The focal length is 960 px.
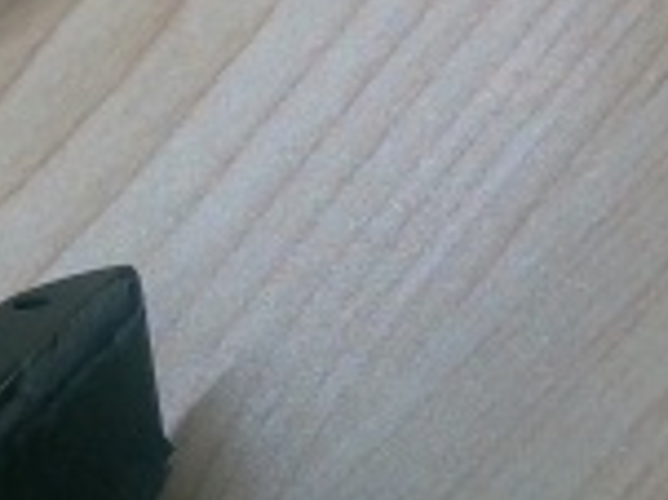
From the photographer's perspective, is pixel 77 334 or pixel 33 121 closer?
pixel 77 334

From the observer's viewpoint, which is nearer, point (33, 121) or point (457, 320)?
point (457, 320)

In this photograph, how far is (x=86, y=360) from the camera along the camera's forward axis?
8.2 centimetres

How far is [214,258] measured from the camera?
11.4cm

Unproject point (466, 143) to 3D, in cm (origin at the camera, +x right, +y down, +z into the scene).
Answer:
(1.6, -1.3, 11.6)

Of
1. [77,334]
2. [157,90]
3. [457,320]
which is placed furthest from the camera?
[157,90]

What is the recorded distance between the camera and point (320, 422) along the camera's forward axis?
102 mm

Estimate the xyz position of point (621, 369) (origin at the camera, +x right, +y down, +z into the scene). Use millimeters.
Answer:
(31, 13, 99)

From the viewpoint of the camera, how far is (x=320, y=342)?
4.19 inches

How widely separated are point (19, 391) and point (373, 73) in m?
0.065

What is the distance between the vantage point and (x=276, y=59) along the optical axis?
0.126 meters

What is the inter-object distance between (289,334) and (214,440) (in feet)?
0.046

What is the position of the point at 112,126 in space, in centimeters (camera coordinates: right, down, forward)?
(-2.6, -1.5, 12.5)

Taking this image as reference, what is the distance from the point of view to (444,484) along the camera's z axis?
0.317 feet

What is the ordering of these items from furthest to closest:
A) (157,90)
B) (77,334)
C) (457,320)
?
(157,90) → (457,320) → (77,334)

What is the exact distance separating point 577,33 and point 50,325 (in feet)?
0.243

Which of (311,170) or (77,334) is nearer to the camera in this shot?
(77,334)

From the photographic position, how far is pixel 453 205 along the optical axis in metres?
0.112

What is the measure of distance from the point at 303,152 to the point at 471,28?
0.027 m

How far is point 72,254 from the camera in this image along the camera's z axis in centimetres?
11.7

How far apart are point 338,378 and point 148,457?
2.1 cm

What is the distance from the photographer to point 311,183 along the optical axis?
0.116m
